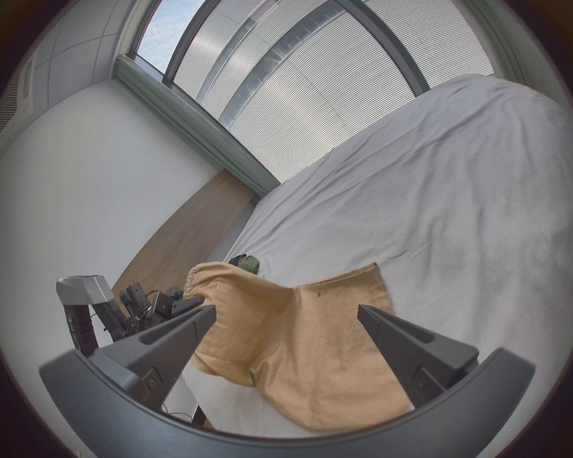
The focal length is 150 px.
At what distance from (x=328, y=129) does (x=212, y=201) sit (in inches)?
41.88

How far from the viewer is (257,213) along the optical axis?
119.2cm

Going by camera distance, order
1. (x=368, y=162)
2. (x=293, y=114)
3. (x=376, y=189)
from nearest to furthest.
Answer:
(x=376, y=189) → (x=368, y=162) → (x=293, y=114)

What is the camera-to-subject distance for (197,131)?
1.106m

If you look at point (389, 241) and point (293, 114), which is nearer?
point (389, 241)

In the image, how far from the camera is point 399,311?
17.8 cm

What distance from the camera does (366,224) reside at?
13.30 inches

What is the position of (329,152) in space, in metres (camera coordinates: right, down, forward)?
(0.300, -0.531, 0.982)

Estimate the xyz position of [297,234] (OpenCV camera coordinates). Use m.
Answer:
(0.041, 0.017, 0.544)

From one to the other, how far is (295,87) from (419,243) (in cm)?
123.1

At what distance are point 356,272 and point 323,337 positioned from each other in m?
0.130

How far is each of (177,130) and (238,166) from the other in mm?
739

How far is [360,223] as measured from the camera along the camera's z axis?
0.354 meters

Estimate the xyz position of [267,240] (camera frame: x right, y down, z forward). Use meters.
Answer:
(-0.085, 0.052, 0.697)

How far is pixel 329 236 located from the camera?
410 millimetres

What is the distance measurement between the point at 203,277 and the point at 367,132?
101.8cm

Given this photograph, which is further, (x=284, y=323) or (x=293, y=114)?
(x=293, y=114)

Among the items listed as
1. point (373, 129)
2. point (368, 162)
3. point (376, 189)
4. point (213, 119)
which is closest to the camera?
point (376, 189)

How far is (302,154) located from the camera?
121.2cm

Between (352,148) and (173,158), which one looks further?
(173,158)

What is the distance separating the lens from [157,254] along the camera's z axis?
0.783m

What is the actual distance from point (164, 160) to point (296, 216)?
4.177ft

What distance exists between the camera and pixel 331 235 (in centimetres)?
40.8
